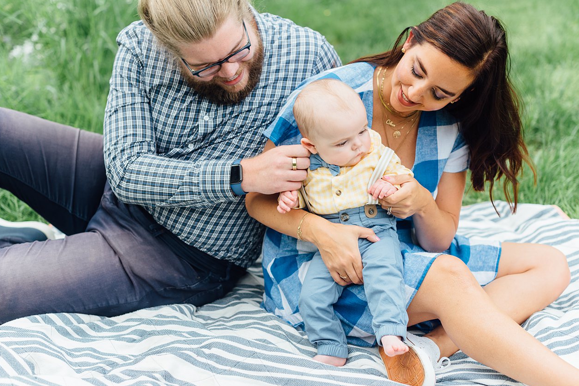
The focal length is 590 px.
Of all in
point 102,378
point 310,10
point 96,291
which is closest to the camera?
point 102,378

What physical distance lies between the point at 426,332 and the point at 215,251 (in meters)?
0.99

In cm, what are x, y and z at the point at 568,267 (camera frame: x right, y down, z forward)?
(123, 33, 260)

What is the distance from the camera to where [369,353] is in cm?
238

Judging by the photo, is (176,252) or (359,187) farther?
(176,252)

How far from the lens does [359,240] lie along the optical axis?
2269 mm

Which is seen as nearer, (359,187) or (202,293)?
(359,187)

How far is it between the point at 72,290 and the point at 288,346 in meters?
0.95

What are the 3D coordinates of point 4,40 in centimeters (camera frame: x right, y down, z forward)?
(-210, -113, 436)

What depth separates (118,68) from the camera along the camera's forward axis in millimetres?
2558

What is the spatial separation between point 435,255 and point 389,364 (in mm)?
451

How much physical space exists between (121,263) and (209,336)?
53cm

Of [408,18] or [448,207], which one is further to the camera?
[408,18]

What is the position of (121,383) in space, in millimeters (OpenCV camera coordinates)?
(-618, 702, 2145)

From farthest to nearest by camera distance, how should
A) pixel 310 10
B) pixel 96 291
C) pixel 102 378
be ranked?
pixel 310 10
pixel 96 291
pixel 102 378

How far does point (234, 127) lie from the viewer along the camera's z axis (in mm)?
2565

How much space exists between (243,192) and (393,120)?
0.71 meters

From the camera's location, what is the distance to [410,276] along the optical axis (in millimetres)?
2182

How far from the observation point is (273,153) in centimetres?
225

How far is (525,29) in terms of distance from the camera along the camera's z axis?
5732 millimetres

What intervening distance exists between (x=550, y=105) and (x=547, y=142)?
31 cm

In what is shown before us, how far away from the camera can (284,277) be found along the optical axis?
251 centimetres

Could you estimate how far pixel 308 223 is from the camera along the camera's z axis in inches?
91.4
